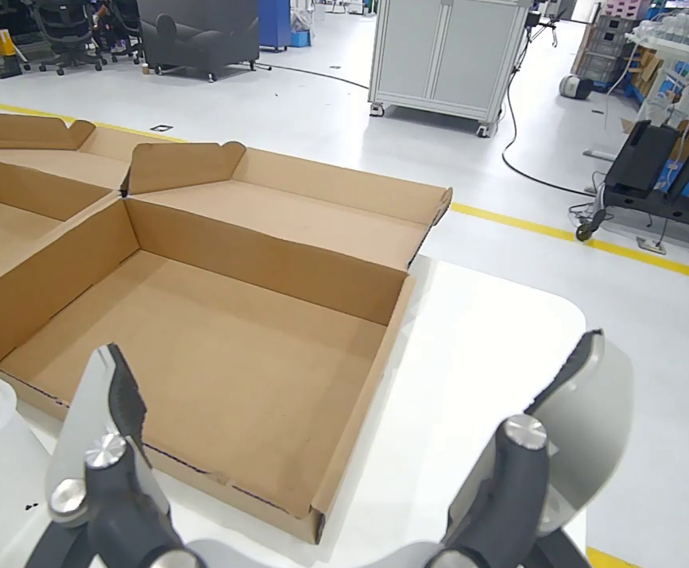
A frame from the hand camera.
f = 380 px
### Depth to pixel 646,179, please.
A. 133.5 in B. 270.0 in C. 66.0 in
C

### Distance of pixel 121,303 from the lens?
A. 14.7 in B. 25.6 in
A

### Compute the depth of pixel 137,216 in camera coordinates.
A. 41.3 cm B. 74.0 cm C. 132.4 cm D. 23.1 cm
A

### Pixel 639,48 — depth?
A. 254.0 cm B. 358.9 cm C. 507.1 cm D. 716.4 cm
B

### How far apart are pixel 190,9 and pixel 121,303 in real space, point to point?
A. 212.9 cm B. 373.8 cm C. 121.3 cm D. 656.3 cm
B

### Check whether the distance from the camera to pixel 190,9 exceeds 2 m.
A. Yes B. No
A

